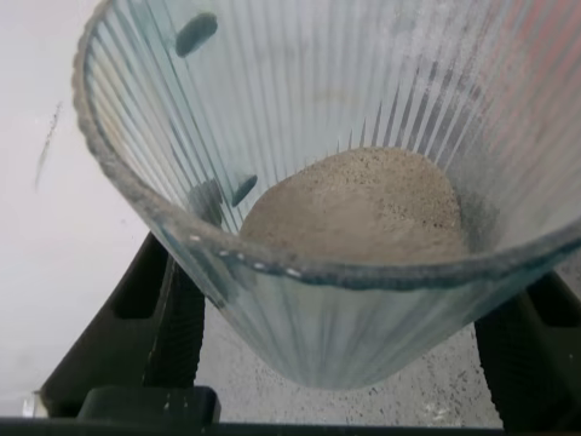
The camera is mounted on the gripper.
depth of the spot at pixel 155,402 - 6.1 cm
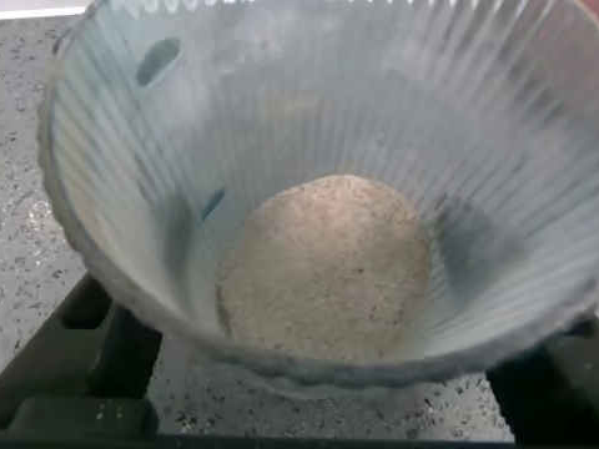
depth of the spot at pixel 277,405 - 13.5 cm
